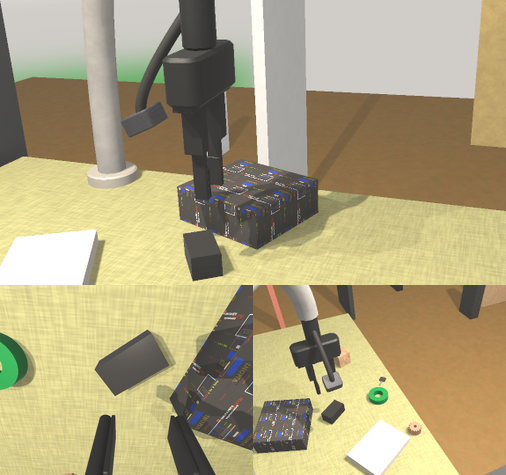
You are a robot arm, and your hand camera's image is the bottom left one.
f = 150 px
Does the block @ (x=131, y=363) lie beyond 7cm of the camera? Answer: Yes
